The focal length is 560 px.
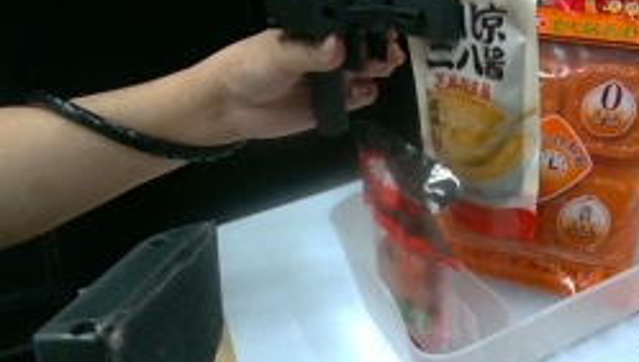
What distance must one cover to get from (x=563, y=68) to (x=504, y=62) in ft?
0.438

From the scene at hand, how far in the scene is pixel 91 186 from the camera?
0.420 m

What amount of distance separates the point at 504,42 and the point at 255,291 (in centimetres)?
31.2

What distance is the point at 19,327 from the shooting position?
46.2 cm

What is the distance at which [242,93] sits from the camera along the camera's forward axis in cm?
39.3

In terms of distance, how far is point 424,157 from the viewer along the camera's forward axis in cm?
30.5

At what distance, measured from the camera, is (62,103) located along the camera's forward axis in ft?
1.346

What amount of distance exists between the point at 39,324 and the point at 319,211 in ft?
0.897

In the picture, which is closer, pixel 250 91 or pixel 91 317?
pixel 91 317

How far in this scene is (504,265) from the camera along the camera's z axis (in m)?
0.406

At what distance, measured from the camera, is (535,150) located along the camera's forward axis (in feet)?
0.954

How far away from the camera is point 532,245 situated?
1.292 feet

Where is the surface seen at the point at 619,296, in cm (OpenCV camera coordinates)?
(19.3, 7.4, 33.5)

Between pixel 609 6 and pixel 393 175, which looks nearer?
pixel 393 175

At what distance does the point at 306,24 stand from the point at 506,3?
0.403 feet

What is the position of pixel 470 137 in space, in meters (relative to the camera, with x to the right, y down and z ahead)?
(0.086, -0.024, 0.311)

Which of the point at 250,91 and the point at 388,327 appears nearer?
the point at 388,327
